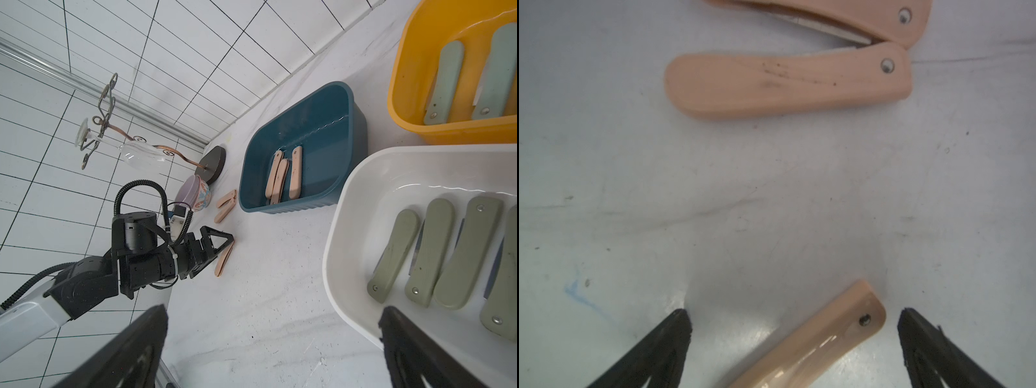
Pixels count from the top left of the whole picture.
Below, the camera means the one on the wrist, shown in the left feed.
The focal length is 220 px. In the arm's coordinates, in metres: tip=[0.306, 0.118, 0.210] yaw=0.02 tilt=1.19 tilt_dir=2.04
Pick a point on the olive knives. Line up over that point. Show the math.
Olive knives: at (457, 255)
Spot straight below the gripper: (423, 325)
Error right in the picture: about 0.047 m
Error up in the picture: about 0.051 m
Picture right, in the arm's axes = (cos(yaw), sin(yaw)) = (cos(0.02), sin(0.02)) = (1.000, 0.020)
Picture up, in the arm's axes = (-sin(yaw), cos(yaw)) = (-0.020, 1.000)
Move = error right * picture right + error up * picture up = 0.047 * (1.000, 0.020) + 0.051 * (-0.020, 1.000) = (0.046, 0.052) m
Goal = tip + move = (0.306, 0.118) + (0.046, 0.052) = (0.352, 0.170) m
Length of the move = sqrt(0.046^2 + 0.052^2) = 0.069 m
Lined up to begin with (within 0.02 m)? 0.069 >= 0.02, so no
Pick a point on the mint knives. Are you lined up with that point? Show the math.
Mint knives: at (502, 71)
Spot straight below the gripper: (423, 325)
Error right in the picture: about 0.135 m
Error up in the picture: about 0.196 m
Picture right, in the arm's axes = (cos(yaw), sin(yaw)) = (cos(0.02), sin(0.02)) = (1.000, 0.020)
Picture up, in the arm's axes = (-sin(yaw), cos(yaw)) = (-0.020, 1.000)
Move = error right * picture right + error up * picture up = 0.135 * (1.000, 0.020) + 0.196 * (-0.020, 1.000) = (0.131, 0.199) m
Goal = tip + move = (0.306, 0.118) + (0.131, 0.199) = (0.437, 0.317) m
Length of the move = sqrt(0.131^2 + 0.199^2) = 0.238 m
Lined up (within 0.02 m)? 0.238 >= 0.02, so no
